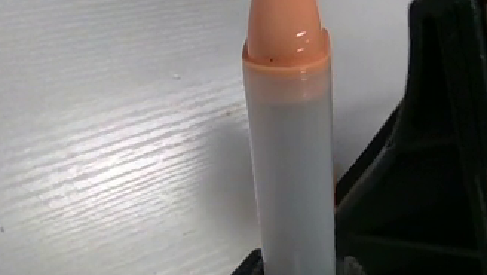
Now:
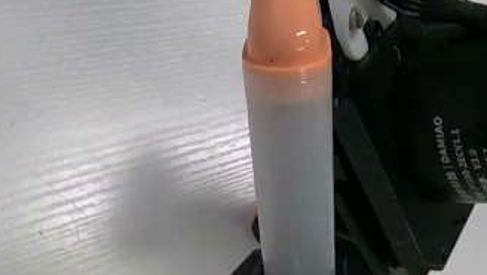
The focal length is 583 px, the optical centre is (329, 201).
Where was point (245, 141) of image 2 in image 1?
[221, 122]
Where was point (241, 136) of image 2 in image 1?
[218, 116]
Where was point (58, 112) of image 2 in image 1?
[16, 96]
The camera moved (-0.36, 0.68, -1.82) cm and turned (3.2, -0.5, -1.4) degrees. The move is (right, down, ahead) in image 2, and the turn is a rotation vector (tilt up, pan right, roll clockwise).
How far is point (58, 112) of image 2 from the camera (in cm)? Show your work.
Match in image 1: (16, 96)
Lens distortion: small
Without the rotation = (16, 96) rotated by (-3.2, 0.5, 1.4) degrees = (27, 122)
Parallax in x = 27 - 58 = -31 px
Pixels from centre = 27 - 329 = -302 px
Depth = (focal length * move right - pixels from centre * move ahead) / parallax = (583 * (-0.36) - (-302) * (-1.82)) / (-31) = (-209.88 - 549.64) / (-31) = -759.52 / (-31) = 24.5 cm
